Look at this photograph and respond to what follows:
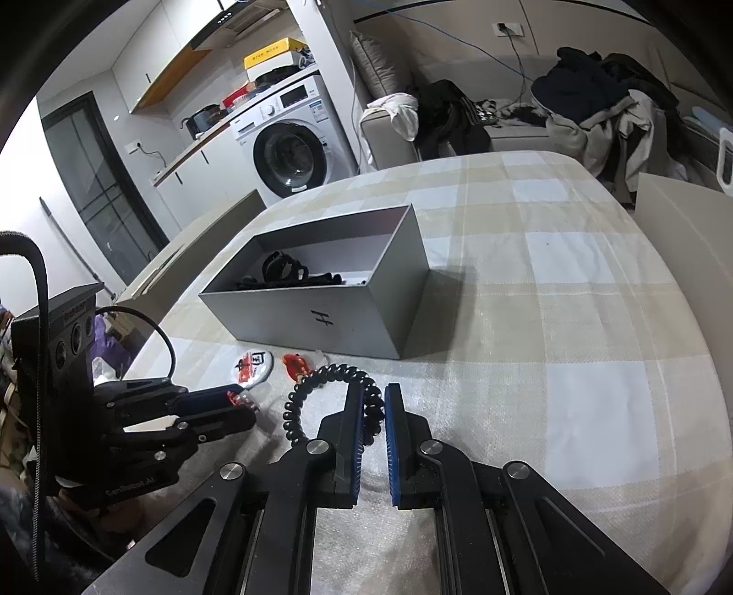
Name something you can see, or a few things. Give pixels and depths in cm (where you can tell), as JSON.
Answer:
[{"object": "box", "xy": [316, 316], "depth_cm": 17.8}, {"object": "red ring", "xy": [235, 399]}]

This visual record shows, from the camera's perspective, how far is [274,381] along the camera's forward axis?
206 mm

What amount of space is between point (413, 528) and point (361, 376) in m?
0.081

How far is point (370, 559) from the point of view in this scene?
100 millimetres

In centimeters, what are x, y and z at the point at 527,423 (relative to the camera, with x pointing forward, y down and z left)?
(12.4, 5.5, -8.0)

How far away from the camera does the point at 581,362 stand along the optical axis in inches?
5.26

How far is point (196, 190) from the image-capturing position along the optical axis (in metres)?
1.651

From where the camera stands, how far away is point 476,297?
0.199 metres

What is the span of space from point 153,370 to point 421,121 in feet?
3.845

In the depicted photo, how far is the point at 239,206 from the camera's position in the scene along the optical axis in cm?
62.7

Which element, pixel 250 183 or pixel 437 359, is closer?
pixel 437 359

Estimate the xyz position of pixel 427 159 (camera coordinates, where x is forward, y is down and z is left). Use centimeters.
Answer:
(94.4, -60.5, -20.0)

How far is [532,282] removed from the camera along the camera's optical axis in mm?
190

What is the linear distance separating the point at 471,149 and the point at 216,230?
2.957 feet

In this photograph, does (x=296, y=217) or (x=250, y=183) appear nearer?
(x=296, y=217)

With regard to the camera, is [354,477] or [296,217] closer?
[354,477]

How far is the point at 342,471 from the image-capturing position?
0.231 feet

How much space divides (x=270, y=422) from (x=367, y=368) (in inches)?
3.13
